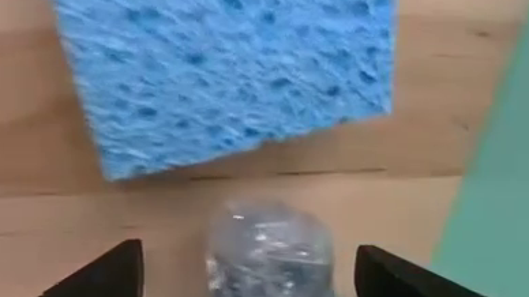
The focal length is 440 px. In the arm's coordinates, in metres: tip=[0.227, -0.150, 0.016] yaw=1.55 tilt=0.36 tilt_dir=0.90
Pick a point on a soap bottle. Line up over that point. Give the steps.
Soap bottle: at (269, 293)
Where the gripper would land: (256, 262)
Error right in the picture ≈ 0.000 m
Error up in the picture ≈ -0.003 m
Picture right, in the arm's axes = (cos(yaw), sin(yaw)) = (cos(1.55), sin(1.55)) = (0.021, 1.000)
Picture up, in the arm's axes = (-sin(yaw), cos(yaw)) = (-1.000, 0.021)
Move = error right × picture right + error up × picture up = 0.000 × (0.021, 1.000) + (-0.003) × (-1.000, 0.021) = (0.003, 0.000) m
New position = tip + move = (0.227, -0.150) + (0.003, 0.000) = (0.230, -0.150) m
Distance to move = √(0.003² + 0.000²) = 0.003 m
Lined up already (within 0.02 m)? 0.003 < 0.02, so yes
